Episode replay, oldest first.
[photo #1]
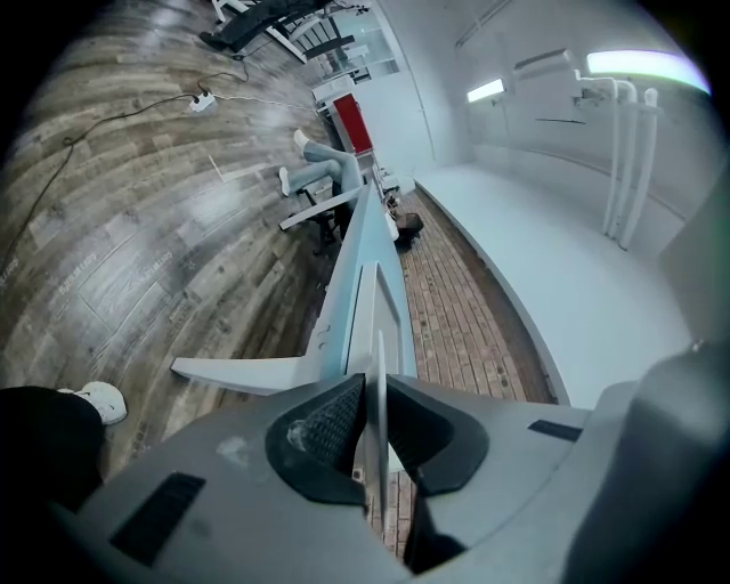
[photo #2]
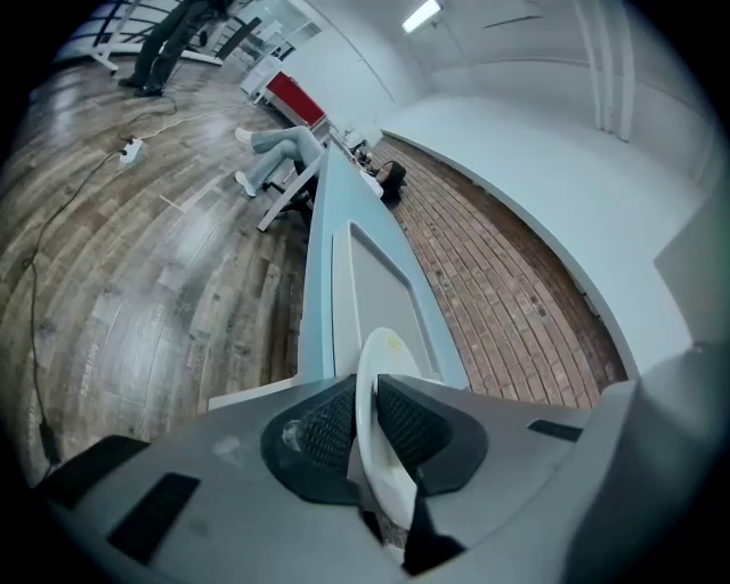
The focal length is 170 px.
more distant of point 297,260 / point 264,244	point 297,260
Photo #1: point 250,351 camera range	0.76 m
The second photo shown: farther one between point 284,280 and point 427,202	point 427,202
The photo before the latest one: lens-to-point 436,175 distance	3.15 m
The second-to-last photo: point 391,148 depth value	3.24 m
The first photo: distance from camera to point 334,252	1.98 m
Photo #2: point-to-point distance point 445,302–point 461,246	0.38 m
